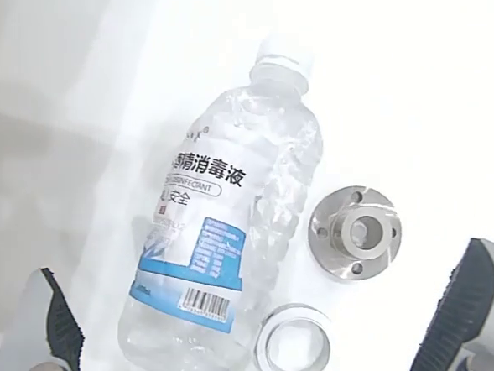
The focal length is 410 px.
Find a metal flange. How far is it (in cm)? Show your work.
Position in the image: (356, 233)
Edge pixels: (351, 186), (358, 281)
Size in the image = sqrt((358 - 351)^2 + (281 - 186)^2) = 95 px
Real size ≈ 5.8 cm
Depth = focal length * real size / size in the image = 410 * 5.8 / 95 = 25.0 cm
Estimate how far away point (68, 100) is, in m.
0.233
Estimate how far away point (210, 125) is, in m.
0.191
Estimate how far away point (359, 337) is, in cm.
25.1
